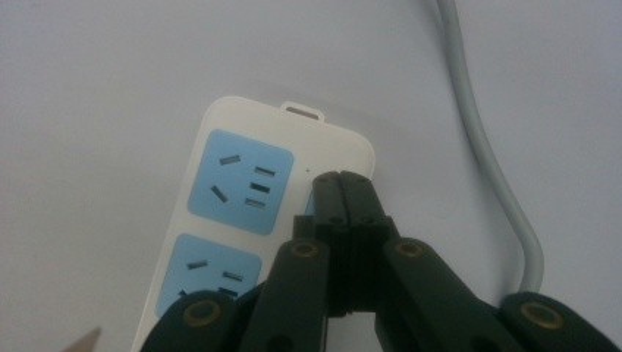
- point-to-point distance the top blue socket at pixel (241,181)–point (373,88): 8 cm
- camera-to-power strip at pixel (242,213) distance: 12 cm
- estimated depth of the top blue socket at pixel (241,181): 12 cm
